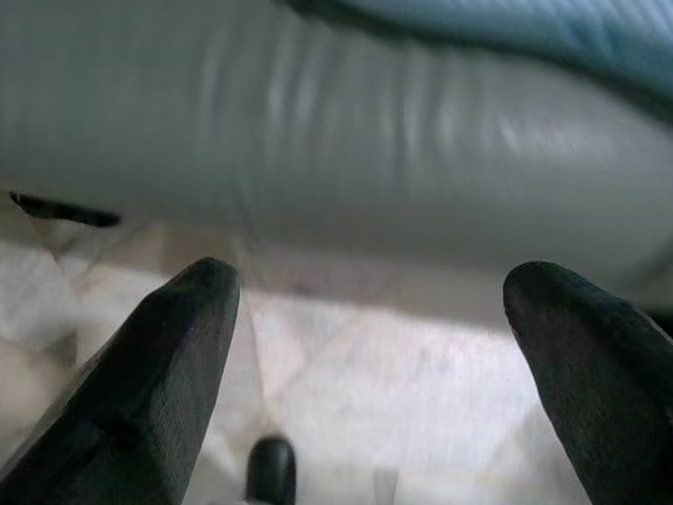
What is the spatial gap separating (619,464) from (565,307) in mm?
26

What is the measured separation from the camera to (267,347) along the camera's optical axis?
66.3cm

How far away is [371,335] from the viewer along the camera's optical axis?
2.197 ft

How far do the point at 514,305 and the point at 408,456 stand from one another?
61.9cm

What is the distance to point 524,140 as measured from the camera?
0.248 meters

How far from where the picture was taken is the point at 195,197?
0.290 meters

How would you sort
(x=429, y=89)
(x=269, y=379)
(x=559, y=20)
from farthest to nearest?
(x=269, y=379)
(x=429, y=89)
(x=559, y=20)

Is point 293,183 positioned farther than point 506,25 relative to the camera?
Yes

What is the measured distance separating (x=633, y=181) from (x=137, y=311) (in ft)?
0.916

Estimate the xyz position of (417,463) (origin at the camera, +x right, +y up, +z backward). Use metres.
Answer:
(0.122, -0.324, -0.636)

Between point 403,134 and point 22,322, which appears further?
point 22,322

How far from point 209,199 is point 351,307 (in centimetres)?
42.4

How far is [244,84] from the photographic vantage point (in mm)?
261

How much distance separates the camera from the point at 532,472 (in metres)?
0.642

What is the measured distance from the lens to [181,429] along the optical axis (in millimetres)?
70

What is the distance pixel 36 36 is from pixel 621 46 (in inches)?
13.27

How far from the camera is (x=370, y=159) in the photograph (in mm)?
260

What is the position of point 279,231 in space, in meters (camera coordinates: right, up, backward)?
(-0.041, 0.011, -0.301)

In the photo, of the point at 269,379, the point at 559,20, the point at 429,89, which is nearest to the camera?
the point at 559,20

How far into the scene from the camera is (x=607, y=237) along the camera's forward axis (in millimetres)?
273

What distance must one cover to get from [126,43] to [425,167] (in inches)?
7.92

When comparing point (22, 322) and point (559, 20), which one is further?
point (22, 322)

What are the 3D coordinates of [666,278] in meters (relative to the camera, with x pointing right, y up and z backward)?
(0.230, -0.021, -0.295)
